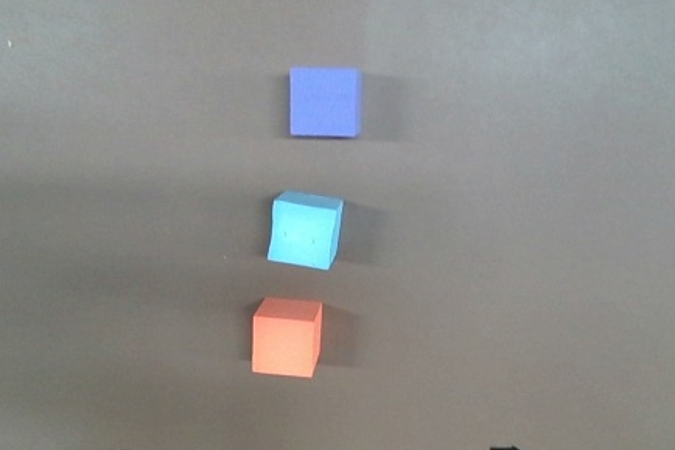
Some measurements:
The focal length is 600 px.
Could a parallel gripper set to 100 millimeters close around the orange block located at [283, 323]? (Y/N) Y
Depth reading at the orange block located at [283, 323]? 601 millimeters
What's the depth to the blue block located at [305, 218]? 568 millimeters
